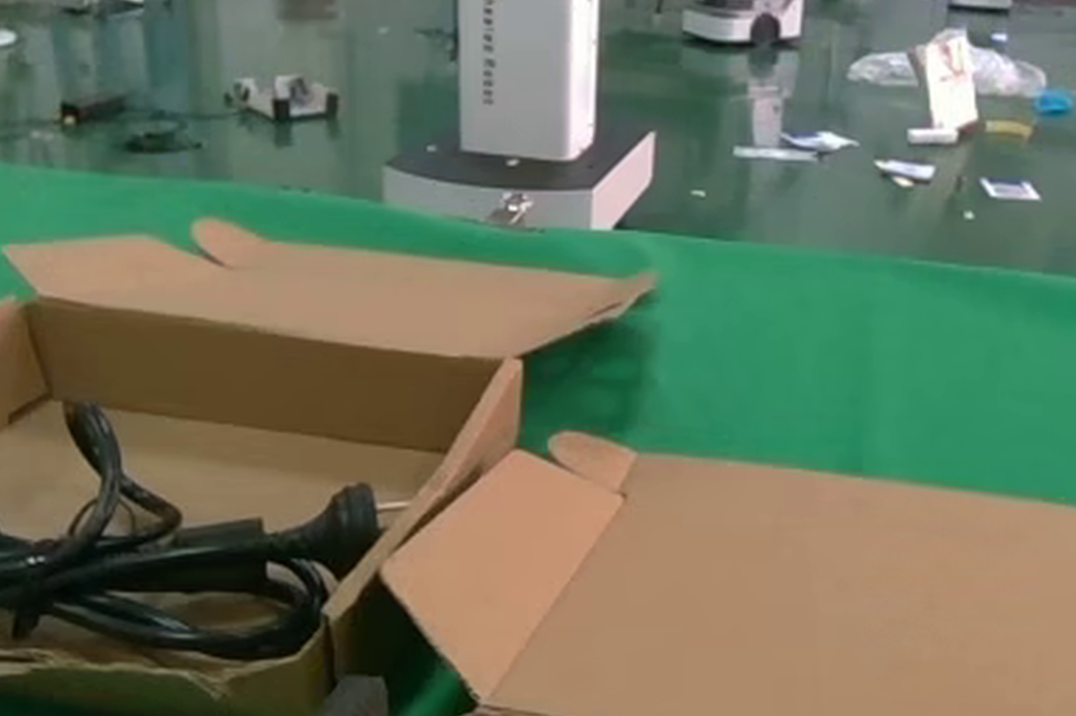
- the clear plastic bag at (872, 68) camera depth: 521 cm
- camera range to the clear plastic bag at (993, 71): 479 cm
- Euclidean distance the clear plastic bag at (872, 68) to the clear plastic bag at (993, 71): 62 cm
